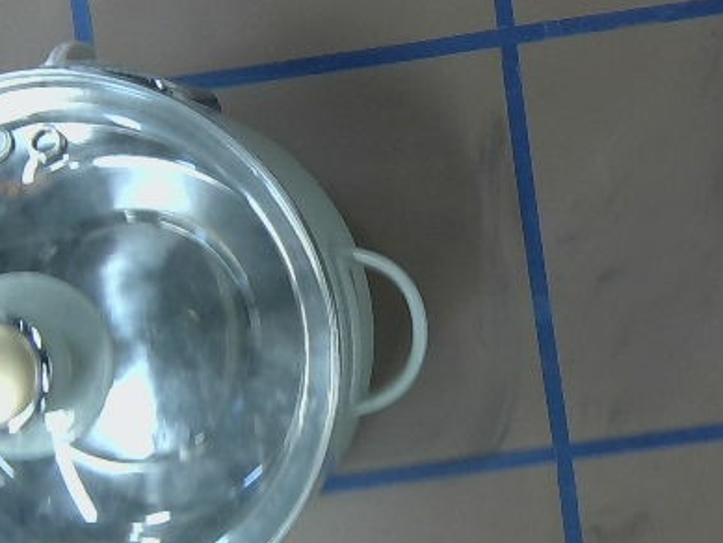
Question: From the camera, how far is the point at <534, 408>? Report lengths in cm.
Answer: 48.7 cm.

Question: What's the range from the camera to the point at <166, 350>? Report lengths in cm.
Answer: 44.1 cm.

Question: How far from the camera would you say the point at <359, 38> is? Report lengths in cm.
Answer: 49.4 cm.

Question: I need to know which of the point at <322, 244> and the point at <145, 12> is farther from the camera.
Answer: The point at <145, 12>.

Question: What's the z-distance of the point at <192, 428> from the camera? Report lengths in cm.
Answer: 43.9 cm.

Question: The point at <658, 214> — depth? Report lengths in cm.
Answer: 47.7 cm.

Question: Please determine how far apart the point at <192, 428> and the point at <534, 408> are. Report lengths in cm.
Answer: 19.0 cm.

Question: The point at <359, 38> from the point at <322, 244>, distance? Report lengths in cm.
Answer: 16.9 cm.

